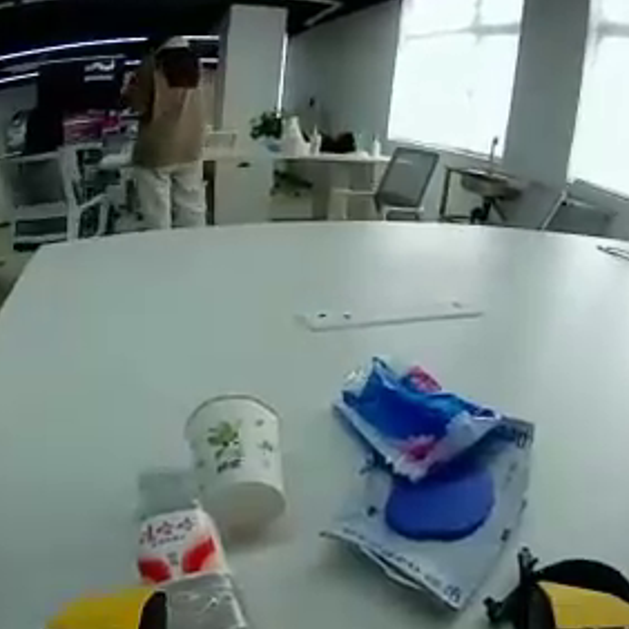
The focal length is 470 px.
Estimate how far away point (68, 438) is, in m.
0.37
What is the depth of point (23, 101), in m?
3.87
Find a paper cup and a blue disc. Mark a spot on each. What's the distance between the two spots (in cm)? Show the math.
Paper cup: pixel (233, 431), depth: about 31.2 cm
Blue disc: pixel (447, 505), depth: about 33.9 cm
Gap in the image plane: about 16.2 cm
Depth gap = 33.9 - 31.2 = 2.7 cm
Straight-line distance = sqrt(gap in the image plane^2 + depth gap^2) = sqrt(16.2^2 + 2.7^2) = 16.4 cm
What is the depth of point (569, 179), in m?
2.60
